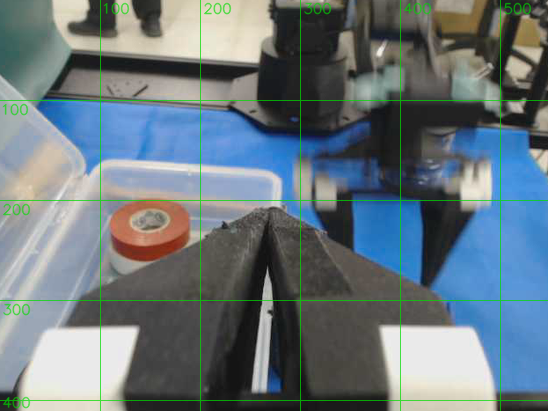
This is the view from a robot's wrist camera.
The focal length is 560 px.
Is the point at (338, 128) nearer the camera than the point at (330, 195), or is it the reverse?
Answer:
the point at (330, 195)
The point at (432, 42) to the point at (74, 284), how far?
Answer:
30.1 cm
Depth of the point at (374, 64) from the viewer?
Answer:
36.6 cm
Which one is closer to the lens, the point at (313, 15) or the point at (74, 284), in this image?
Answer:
the point at (74, 284)
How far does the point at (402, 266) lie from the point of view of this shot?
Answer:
48.1 cm
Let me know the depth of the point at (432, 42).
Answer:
36.1 cm
